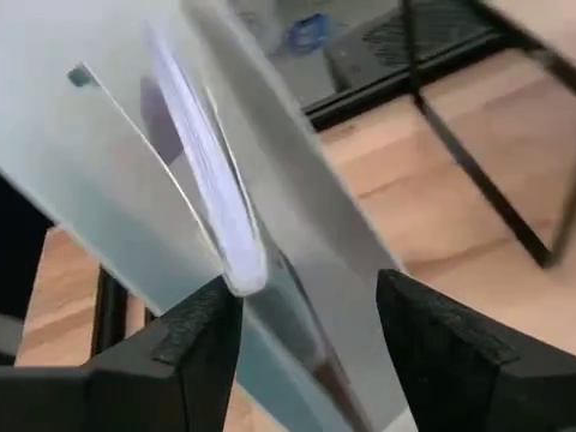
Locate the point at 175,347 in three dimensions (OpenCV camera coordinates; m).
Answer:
(-0.018, 0.021, 0.063)

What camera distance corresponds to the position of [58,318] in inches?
15.41

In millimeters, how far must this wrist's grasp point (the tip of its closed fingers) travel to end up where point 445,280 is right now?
194

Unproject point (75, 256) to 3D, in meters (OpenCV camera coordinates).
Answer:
(-0.245, 0.046, 0.438)

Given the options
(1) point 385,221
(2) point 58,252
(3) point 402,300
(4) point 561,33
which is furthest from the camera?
(2) point 58,252

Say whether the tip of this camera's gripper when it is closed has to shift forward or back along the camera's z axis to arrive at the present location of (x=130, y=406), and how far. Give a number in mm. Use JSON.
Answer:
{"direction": "back", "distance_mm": 68}

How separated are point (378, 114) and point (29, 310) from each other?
0.429 m

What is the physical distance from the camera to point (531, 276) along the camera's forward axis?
254mm

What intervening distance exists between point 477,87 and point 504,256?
0.173 metres

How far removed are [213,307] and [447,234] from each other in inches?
9.87

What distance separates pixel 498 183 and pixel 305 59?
1.600m

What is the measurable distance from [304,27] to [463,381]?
209.0 cm

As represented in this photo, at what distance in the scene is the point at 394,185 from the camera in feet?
1.090

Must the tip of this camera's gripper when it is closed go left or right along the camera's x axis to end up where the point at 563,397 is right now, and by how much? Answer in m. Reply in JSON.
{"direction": "right", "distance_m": 0.026}

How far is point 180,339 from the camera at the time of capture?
0.066m

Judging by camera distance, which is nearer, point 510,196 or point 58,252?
point 510,196

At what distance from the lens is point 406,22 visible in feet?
1.060

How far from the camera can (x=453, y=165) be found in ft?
1.058

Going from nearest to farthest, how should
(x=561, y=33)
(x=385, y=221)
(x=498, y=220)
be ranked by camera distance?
(x=561, y=33) → (x=498, y=220) → (x=385, y=221)

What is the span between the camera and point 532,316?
0.791ft

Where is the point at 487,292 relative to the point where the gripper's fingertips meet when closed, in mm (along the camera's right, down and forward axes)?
(125, 30, 149)

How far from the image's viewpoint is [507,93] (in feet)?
1.122

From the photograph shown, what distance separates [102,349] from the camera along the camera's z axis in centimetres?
32.9

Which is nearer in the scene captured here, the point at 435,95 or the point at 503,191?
the point at 503,191

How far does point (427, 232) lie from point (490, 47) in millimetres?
210

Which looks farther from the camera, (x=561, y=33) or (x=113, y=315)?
(x=113, y=315)

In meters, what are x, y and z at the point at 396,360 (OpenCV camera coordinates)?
(0.026, 0.035, 0.094)
